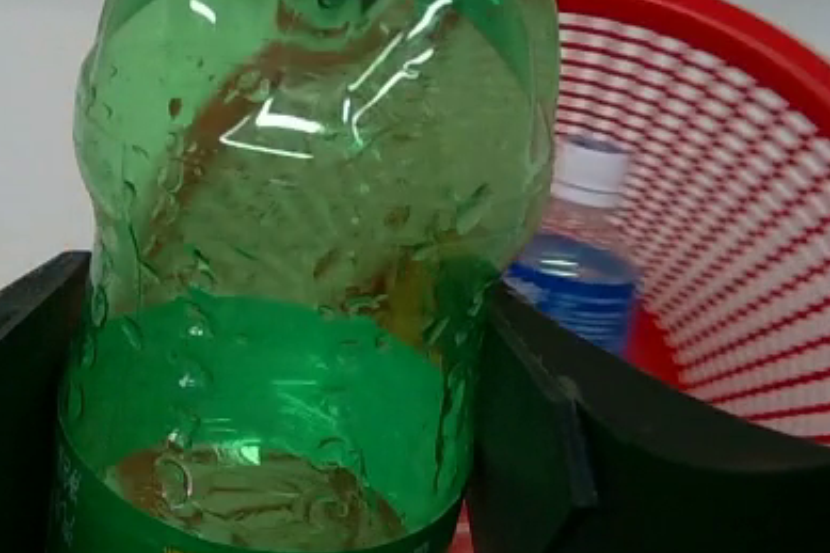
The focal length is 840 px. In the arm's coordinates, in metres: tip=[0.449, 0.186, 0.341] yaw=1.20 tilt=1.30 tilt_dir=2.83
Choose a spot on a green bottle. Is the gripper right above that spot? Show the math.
Green bottle: at (314, 141)
Going straight down, the gripper lands at: (268, 280)
Offset right in the picture ≈ 0.019 m
Offset up in the picture ≈ 0.004 m
Picture right, in the arm's axes = (cos(yaw), sin(yaw)) = (cos(1.20), sin(1.20)) = (0.362, 0.932)
Picture up, in the arm's axes = (-sin(yaw), cos(yaw)) = (-0.932, 0.362)
Move = offset right × picture right + offset up × picture up = 0.019 × (0.362, 0.932) + 0.004 × (-0.932, 0.362) = (0.003, 0.019) m
Goal = tip + move = (0.449, 0.186) + (0.003, 0.019) = (0.452, 0.205) m
Length of the move = √(0.003² + 0.019²) = 0.019 m
Lined up (within 0.02 m)? 0.019 < 0.02, so yes
